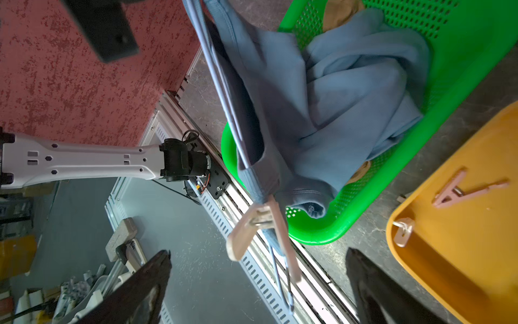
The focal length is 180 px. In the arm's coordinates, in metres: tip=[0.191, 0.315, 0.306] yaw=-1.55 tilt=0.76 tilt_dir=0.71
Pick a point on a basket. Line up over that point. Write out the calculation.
Basket: pixel (470, 29)
Going straight down, the gripper lands at: (327, 208)
Gap right in the picture ≈ 0.167 m
Gap up in the picture ≈ 0.212 m
Picture right, in the arm's axes = (cos(yaw), sin(yaw)) = (cos(-1.55), sin(-1.55)) = (0.021, -1.000)
Picture up, in the arm's axes = (-sin(yaw), cos(yaw)) = (1.000, 0.021)
Move = gap right × picture right + gap up × picture up = 0.167 × (0.021, -1.000) + 0.212 × (1.000, 0.021) = (0.216, -0.163) m
Target = tip + move = (0.191, 0.315) + (0.216, -0.163) = (0.407, 0.152) m
Distance to move = √(0.216² + (-0.163)²) = 0.271 m
Lined up before moving (within 0.02 m)? 0.271 ≥ 0.02, so no
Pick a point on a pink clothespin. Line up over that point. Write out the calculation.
Pink clothespin: pixel (450, 196)
Going straight down, the gripper lands at: (327, 208)
Gap right in the picture ≈ 0.152 m
Gap up in the picture ≈ 0.019 m
Picture right, in the arm's axes = (cos(yaw), sin(yaw)) = (cos(-1.55), sin(-1.55)) = (0.021, -1.000)
Picture up, in the arm's axes = (-sin(yaw), cos(yaw)) = (1.000, 0.021)
Move = gap right × picture right + gap up × picture up = 0.152 × (0.021, -1.000) + 0.019 × (1.000, 0.021) = (0.022, -0.152) m
Target = tip + move = (0.191, 0.315) + (0.022, -0.152) = (0.213, 0.163) m
Distance to move = √(0.022² + (-0.152)²) = 0.154 m
Lined up before moving (within 0.02 m)? 0.154 ≥ 0.02, so no
